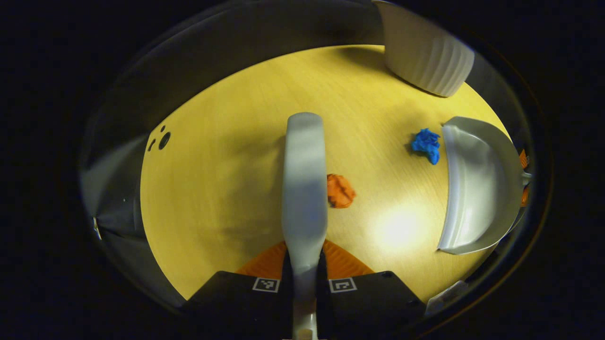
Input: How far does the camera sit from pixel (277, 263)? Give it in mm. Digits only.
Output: 87
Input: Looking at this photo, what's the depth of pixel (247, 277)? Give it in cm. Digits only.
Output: 6.3
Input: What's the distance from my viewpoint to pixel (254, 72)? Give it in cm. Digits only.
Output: 24.0
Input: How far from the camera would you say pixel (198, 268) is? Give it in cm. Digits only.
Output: 15.8
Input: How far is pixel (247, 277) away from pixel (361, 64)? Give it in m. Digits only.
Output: 0.386
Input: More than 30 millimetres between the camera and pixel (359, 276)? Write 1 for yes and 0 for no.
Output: 1
